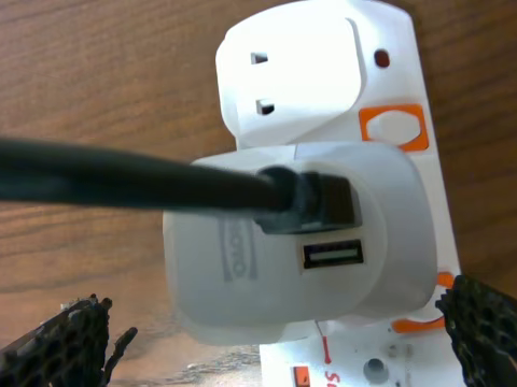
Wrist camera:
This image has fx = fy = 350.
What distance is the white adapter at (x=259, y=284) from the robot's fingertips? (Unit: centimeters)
~2.0 cm

